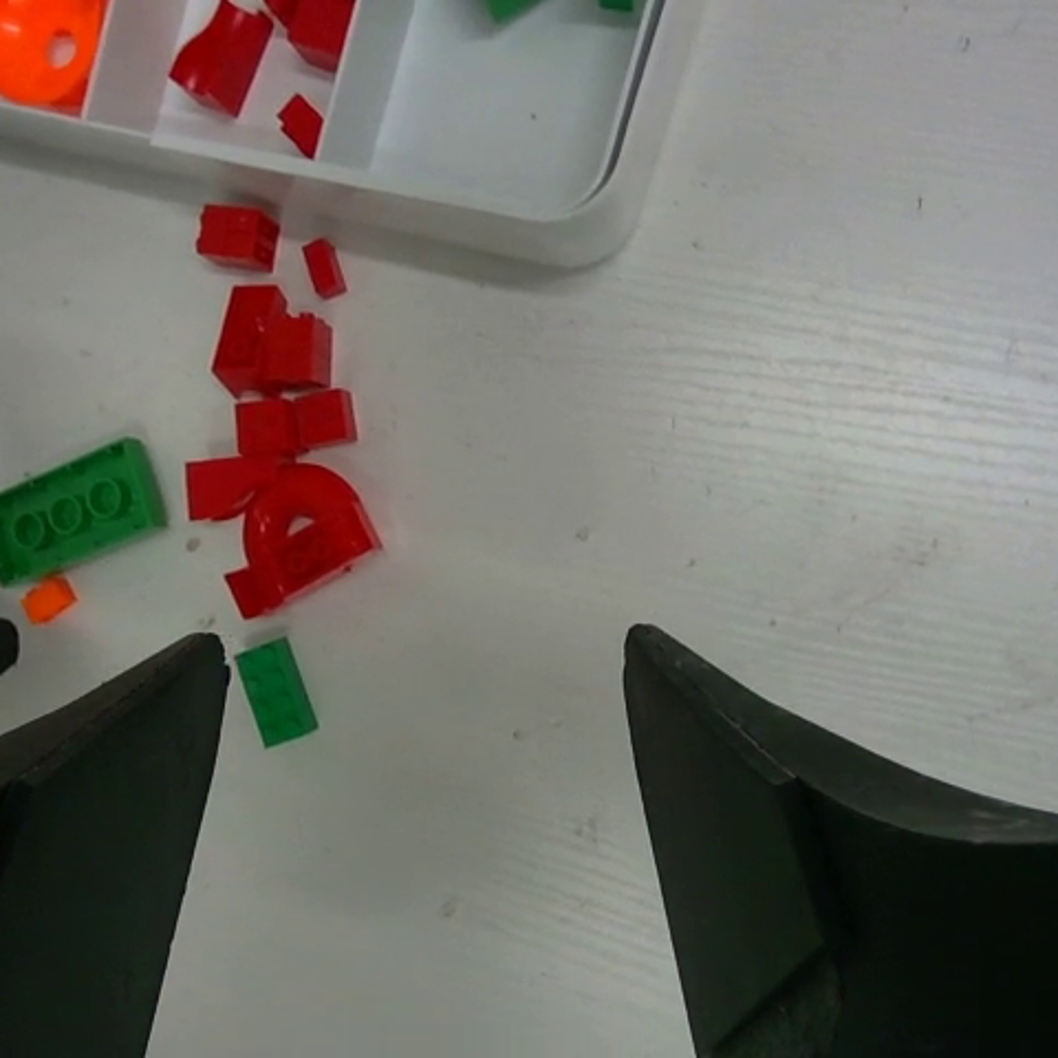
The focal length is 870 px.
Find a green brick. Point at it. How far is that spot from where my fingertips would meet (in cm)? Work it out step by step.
Where the fingertips would meet: pixel (423, 648), depth ≈ 14.9 cm
Green brick: pixel (84, 508), depth ≈ 29.2 cm
Ahead = object depth − fingertip depth = 29.2 − 14.9 = 14.3 cm
Right of the fingertips ≈ -11.9 cm
Down from the fingertips ≈ -2.8 cm
Total distance = √(ahead² + right² + down²) = √(14.3² + (-11.9)² + (-2.8)²) = 18.8 cm
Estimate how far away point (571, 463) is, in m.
0.261
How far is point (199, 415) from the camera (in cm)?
29.1
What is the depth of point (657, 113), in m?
0.245
